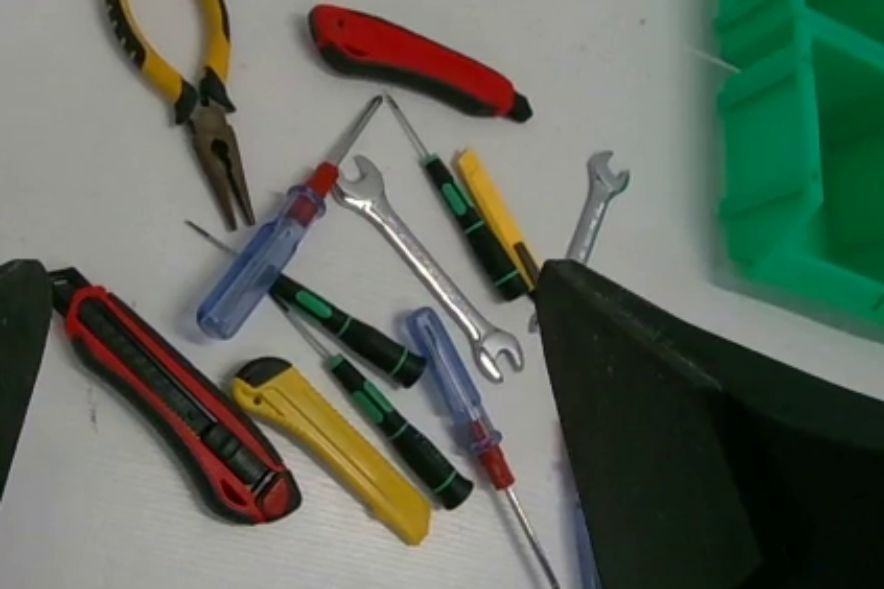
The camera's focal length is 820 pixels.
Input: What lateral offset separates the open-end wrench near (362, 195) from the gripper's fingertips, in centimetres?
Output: Maybe 2.9 centimetres right.
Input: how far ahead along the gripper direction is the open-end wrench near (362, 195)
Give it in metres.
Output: 0.209 metres forward.
